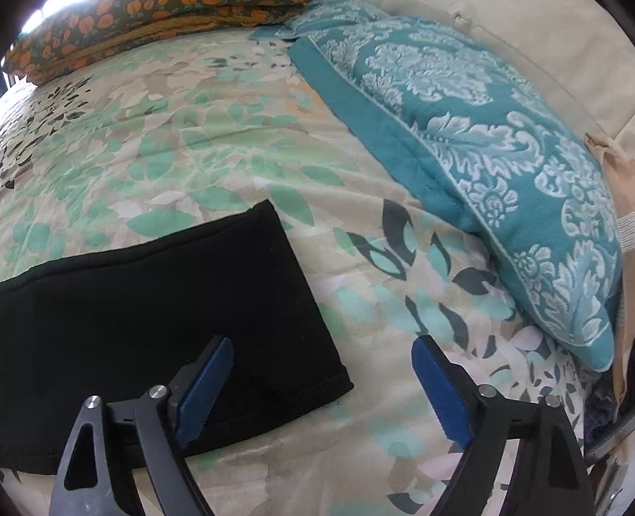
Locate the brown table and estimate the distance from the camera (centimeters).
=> brown table not visible
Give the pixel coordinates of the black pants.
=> 150,308
